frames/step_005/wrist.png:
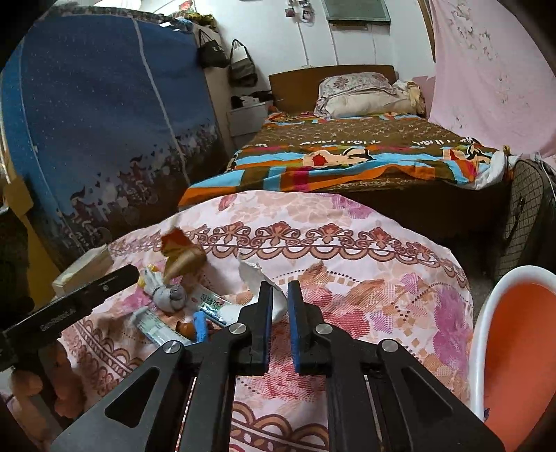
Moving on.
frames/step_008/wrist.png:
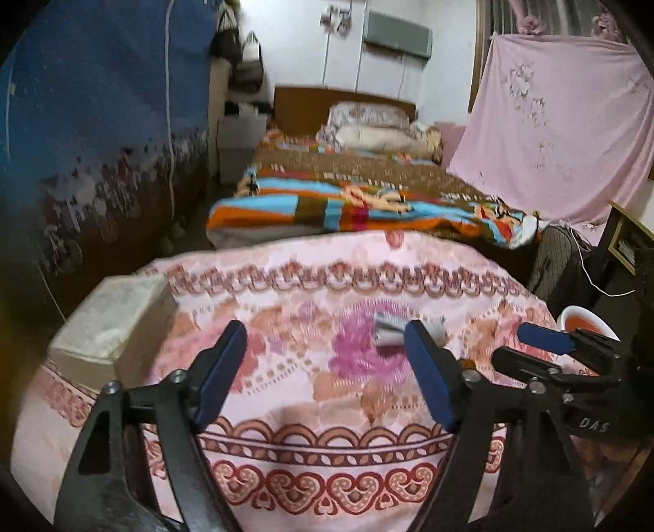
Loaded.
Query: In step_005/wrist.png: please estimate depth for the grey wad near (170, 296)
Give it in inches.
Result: 6 inches.
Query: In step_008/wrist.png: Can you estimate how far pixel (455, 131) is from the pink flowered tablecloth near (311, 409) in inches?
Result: 87 inches.
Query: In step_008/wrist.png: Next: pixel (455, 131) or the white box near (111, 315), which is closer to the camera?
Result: The white box near (111, 315).
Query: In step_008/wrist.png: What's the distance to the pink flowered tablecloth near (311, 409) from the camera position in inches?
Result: 5 inches.
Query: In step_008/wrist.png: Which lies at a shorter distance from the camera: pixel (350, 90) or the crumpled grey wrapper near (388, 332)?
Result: The crumpled grey wrapper near (388, 332).
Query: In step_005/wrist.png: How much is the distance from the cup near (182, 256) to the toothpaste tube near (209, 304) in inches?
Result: 2 inches.
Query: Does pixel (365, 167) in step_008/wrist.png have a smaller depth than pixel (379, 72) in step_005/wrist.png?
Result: Yes.
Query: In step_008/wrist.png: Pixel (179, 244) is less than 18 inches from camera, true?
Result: No.
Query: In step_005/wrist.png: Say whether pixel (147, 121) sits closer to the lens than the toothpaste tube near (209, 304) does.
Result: No.
